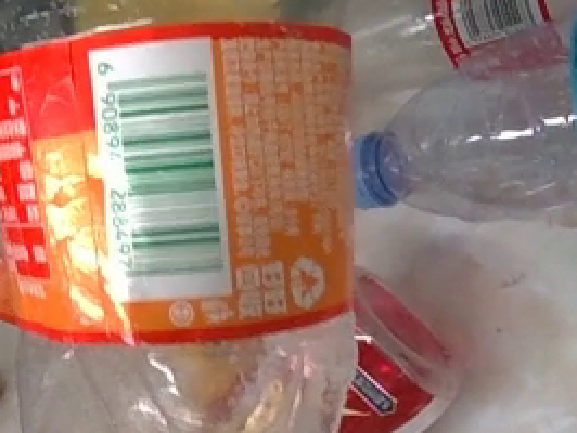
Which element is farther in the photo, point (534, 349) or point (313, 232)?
point (534, 349)

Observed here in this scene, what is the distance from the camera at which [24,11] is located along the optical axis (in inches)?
4.51

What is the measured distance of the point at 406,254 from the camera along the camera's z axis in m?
0.392

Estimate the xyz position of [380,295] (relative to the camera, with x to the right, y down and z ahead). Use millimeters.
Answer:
(35, 31, 332)

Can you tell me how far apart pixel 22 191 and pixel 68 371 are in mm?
27

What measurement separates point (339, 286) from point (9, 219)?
49 millimetres

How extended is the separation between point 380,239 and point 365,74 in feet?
0.285

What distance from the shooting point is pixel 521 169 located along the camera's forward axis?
0.319m

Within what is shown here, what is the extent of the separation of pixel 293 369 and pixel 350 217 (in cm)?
2.5

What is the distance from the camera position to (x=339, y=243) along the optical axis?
0.125 metres

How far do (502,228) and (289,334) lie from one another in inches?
10.49

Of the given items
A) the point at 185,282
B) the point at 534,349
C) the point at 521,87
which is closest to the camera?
the point at 185,282

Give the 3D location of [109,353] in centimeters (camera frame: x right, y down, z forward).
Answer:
(-2.5, 1.9, 11.6)

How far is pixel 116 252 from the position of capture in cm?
11.3

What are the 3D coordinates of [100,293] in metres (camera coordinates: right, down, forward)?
(-0.025, 0.010, 0.114)

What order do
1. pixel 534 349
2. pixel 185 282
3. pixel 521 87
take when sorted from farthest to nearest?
pixel 534 349 > pixel 521 87 > pixel 185 282

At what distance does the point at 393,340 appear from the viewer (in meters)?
0.309

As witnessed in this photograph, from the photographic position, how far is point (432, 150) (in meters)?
0.351

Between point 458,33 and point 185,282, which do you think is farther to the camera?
point 458,33

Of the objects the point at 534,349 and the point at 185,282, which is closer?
the point at 185,282

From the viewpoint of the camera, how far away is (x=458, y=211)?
1.193ft

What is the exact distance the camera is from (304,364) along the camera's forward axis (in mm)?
119
